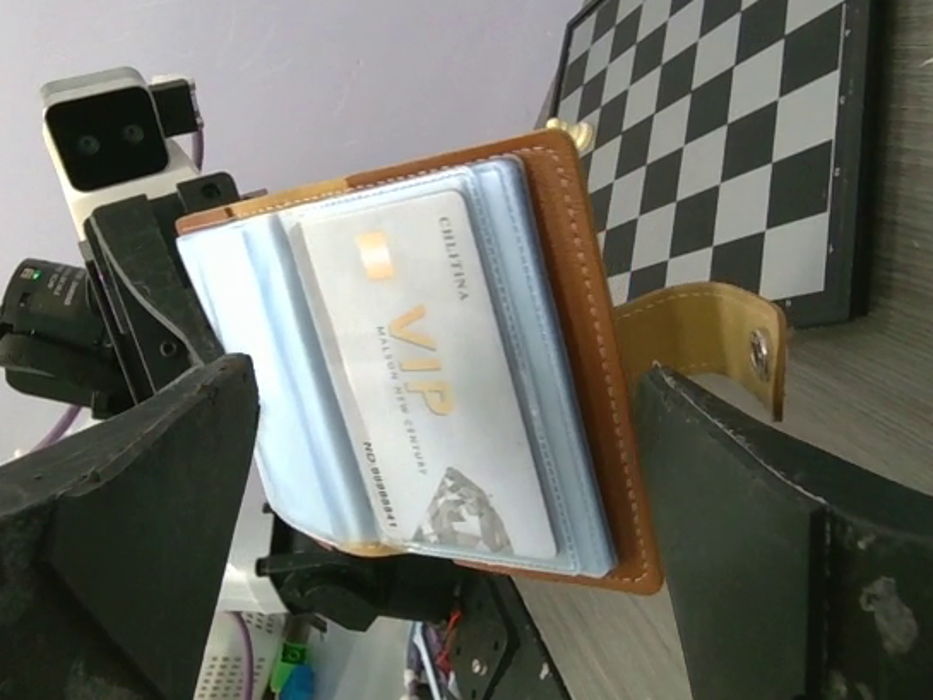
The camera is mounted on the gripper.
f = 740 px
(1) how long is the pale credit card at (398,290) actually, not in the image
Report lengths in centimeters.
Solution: 8.4
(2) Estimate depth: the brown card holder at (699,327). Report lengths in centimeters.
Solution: 15.1
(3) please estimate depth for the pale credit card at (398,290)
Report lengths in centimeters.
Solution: 17.0
